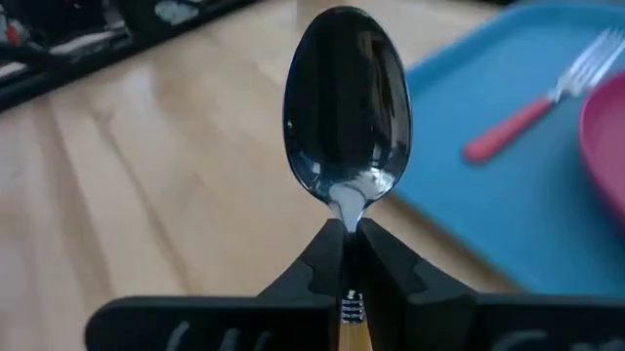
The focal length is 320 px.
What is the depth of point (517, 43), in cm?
34.6
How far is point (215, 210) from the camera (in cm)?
25.7
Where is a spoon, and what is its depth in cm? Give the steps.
Pixel: (348, 118)
Edge pixels: (290, 165), (405, 165)
Size in the image = 405 − 290 = 115 px
Real size ≈ 4.0 cm
Distance from the camera = focal length × real size ÷ size in the image = 320 × 4.0 ÷ 115 = 11.1 cm
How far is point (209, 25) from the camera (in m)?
0.533
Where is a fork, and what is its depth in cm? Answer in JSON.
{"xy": [587, 71], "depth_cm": 29.5}
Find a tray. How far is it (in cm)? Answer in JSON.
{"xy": [518, 205], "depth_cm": 21.5}
